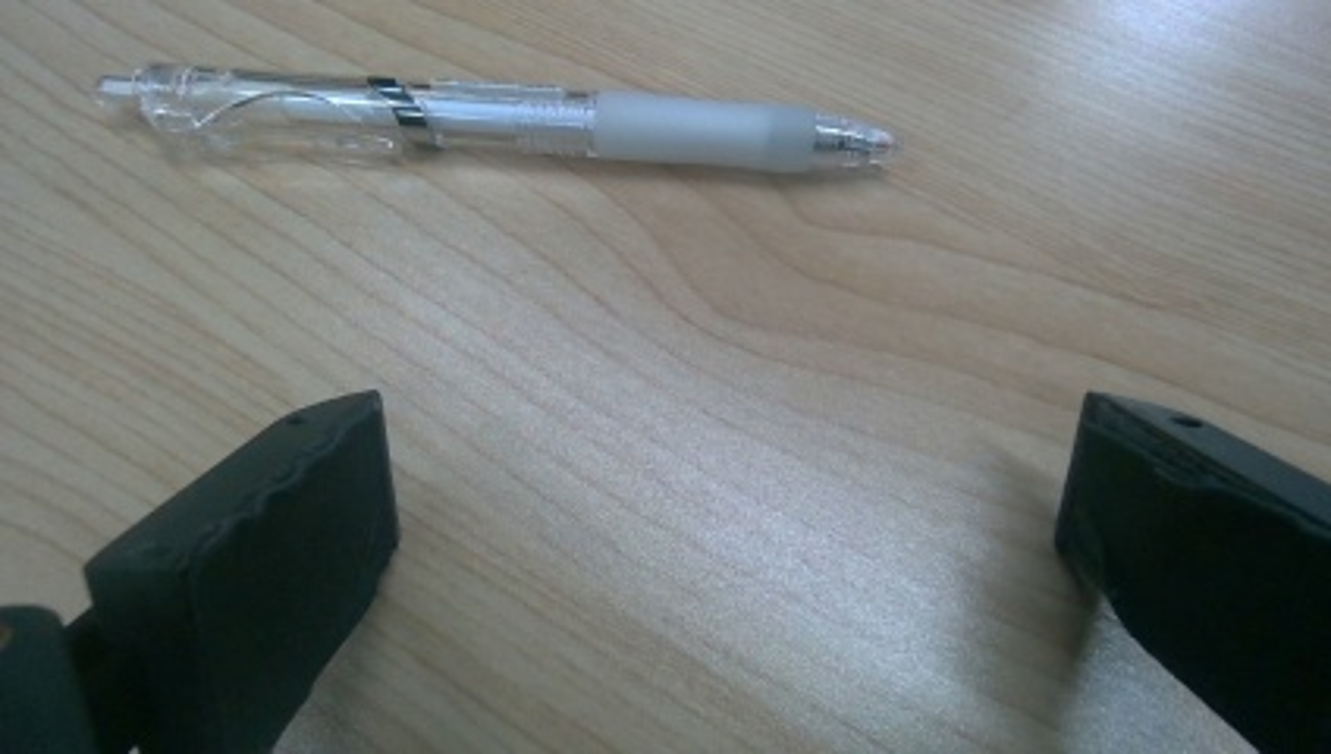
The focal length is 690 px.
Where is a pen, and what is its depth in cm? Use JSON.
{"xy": [224, 111], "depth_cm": 12.5}
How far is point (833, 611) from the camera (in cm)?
9.4
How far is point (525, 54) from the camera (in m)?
0.141
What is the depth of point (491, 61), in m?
0.141
